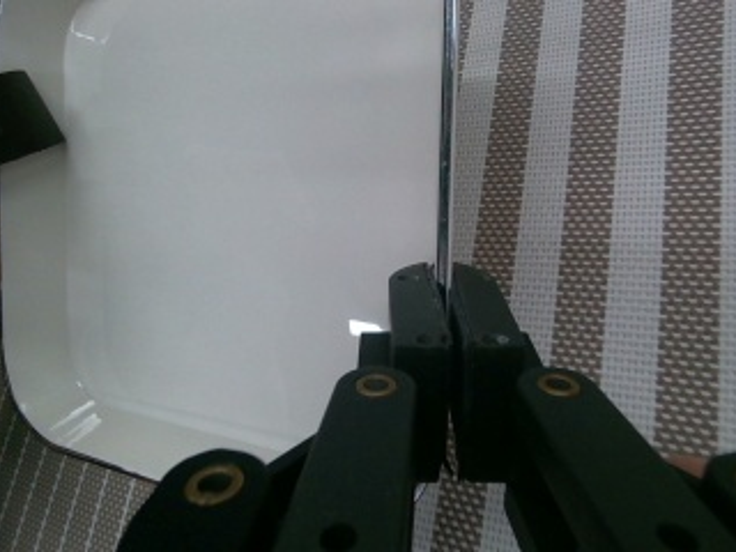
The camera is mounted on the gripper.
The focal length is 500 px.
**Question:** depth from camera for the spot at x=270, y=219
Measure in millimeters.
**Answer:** The distance from the camera to the spot at x=270, y=219 comes out to 142 mm.

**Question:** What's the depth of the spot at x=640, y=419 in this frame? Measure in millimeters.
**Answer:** The spot at x=640, y=419 appears at a camera distance of 101 mm.

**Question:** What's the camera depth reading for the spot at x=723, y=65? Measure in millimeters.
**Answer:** From the viewpoint of this photo, the spot at x=723, y=65 is 113 mm away.

